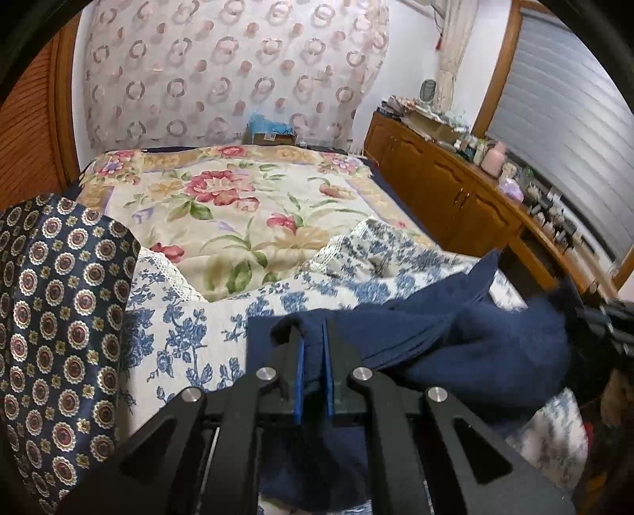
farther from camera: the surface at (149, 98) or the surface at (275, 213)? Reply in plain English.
Given the surface at (149, 98) and the surface at (275, 213), the farther one from the lens is the surface at (149, 98).

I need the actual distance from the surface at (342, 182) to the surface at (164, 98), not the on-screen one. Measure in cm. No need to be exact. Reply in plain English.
Taking depth into account, the surface at (342, 182) and the surface at (164, 98) are 135 centimetres apart.

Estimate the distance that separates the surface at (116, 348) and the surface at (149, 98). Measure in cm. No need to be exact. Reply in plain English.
The distance from the surface at (116, 348) to the surface at (149, 98) is 179 centimetres.

